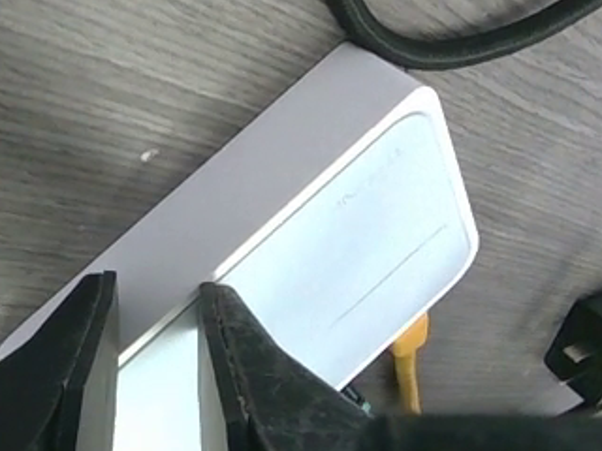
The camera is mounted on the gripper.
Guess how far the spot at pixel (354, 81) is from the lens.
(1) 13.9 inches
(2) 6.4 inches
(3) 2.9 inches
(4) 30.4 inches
(2)
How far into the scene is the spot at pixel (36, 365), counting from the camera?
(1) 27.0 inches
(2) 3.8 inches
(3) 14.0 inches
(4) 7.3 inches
(2)
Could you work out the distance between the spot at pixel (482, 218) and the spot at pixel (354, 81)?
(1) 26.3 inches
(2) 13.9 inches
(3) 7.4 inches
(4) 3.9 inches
(4)
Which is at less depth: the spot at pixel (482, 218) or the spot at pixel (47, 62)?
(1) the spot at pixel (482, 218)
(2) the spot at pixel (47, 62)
(2)
